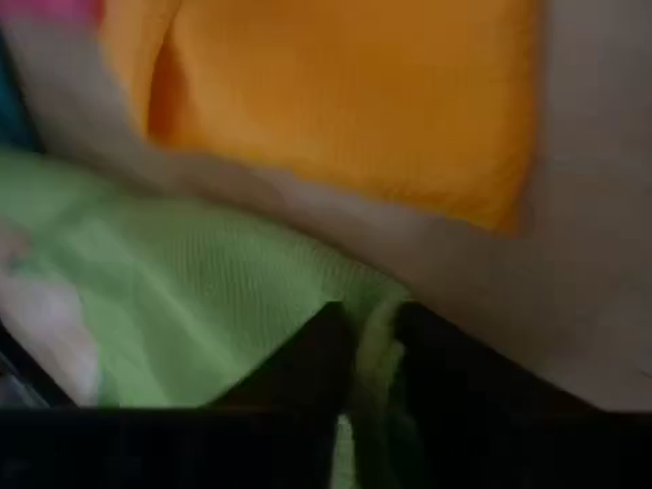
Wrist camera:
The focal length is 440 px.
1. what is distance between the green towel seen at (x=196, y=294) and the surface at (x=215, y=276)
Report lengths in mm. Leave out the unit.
11
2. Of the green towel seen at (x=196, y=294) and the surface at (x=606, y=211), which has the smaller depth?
surface at (x=606, y=211)
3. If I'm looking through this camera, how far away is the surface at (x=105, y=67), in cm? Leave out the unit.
16.4
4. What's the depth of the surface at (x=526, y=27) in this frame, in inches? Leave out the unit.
2.9
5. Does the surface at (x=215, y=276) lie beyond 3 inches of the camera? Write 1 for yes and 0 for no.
1
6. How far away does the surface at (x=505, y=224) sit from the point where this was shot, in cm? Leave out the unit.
8.9
